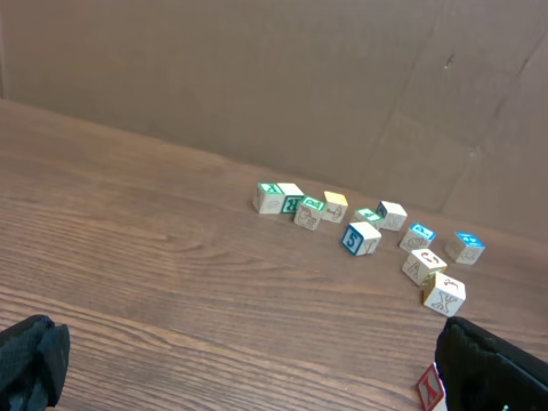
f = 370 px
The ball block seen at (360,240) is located 381 millimeters from the end effector's fingertips.
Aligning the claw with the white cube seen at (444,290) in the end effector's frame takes 216 millimeters right and 175 millimeters down.
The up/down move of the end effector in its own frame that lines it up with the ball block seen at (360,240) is 160 millimeters down.
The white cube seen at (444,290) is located 365 millimeters from the end effector's fingertips.
